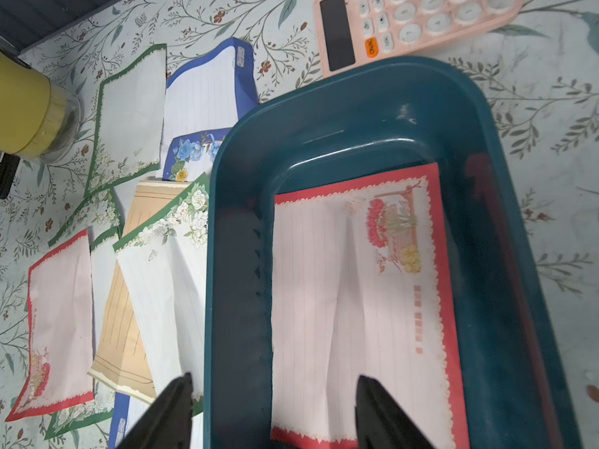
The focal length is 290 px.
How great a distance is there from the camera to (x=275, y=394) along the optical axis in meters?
0.21

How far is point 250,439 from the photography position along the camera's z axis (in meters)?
0.18

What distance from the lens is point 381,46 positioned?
9.37 inches

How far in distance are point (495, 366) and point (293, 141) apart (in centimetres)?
18.4

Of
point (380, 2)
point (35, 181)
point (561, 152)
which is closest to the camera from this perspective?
point (561, 152)

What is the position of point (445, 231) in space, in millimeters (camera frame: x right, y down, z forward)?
(93, 4, 199)

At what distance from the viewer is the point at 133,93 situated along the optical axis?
36.1 cm

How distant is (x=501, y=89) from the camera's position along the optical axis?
214 millimetres

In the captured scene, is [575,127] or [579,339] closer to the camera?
[579,339]

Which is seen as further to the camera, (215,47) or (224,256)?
(215,47)

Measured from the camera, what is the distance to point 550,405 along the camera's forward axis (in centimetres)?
12.0

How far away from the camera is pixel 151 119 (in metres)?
0.34

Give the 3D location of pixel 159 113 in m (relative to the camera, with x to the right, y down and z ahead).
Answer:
(-0.165, -0.121, 0.334)

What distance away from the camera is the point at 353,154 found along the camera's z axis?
23.4cm

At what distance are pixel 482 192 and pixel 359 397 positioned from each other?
0.12 metres

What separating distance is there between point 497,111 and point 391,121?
0.07m

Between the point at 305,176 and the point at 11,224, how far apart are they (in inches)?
18.06

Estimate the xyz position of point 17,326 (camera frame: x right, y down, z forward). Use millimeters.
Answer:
(-359, 121, 345)

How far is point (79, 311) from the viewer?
0.984ft

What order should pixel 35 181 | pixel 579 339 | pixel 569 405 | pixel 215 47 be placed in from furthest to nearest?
pixel 35 181
pixel 215 47
pixel 579 339
pixel 569 405

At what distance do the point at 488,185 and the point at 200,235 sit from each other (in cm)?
21.9

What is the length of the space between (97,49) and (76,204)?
231 mm

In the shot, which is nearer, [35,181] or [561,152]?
[561,152]
